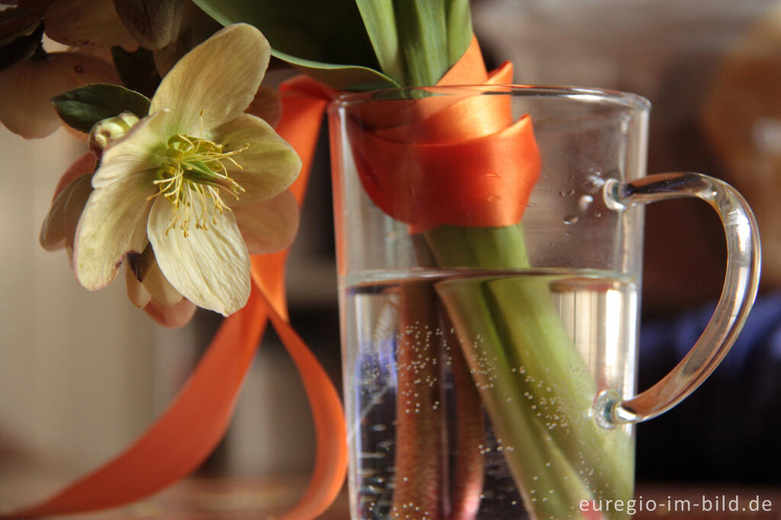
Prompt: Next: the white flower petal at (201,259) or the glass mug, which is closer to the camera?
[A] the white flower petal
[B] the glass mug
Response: A

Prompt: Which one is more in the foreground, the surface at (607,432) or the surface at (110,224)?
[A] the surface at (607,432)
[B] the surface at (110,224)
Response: B

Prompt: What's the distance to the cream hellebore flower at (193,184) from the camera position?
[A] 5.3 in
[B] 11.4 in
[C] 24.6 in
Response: B

